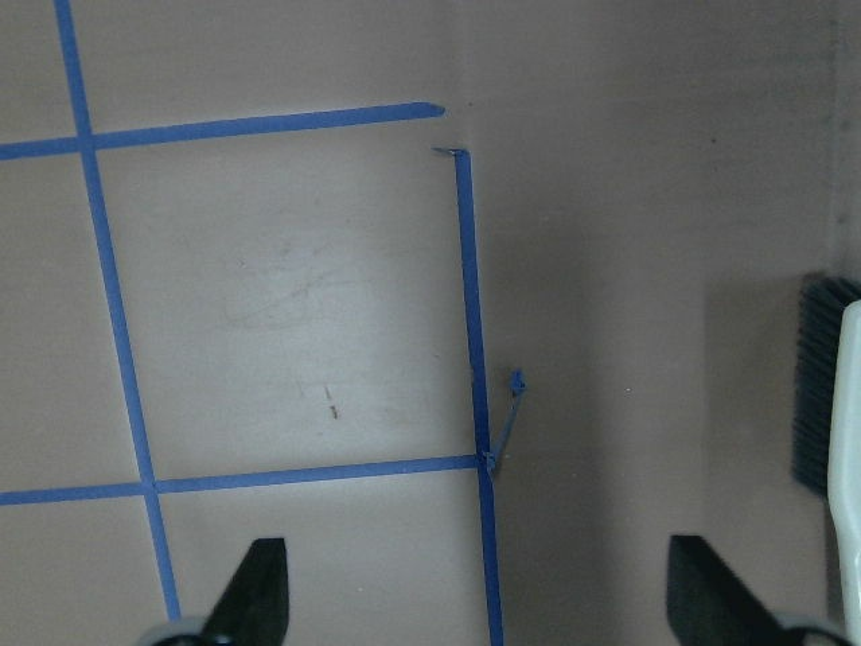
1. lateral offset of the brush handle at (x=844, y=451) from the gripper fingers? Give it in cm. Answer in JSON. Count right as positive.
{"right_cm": 23.9}
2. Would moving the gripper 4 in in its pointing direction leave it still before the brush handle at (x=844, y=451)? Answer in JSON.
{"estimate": true}
